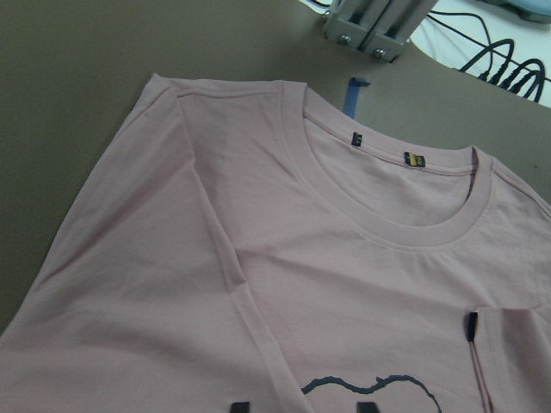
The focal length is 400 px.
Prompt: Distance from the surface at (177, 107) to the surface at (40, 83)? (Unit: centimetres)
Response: 8.6 centimeters.

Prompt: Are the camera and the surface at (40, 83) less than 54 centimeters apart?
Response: Yep.

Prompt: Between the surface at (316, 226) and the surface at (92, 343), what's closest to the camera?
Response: The surface at (92, 343).

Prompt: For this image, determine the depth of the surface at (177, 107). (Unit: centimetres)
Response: 27.6 centimeters.

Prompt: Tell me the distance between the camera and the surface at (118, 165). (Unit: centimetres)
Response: 24.9 centimeters.

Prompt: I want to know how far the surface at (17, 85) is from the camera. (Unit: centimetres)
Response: 25.0 centimeters.

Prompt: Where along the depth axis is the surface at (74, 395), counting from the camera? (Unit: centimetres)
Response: 19.7 centimeters.

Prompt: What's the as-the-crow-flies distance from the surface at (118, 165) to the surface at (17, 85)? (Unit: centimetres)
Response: 8.2 centimeters.

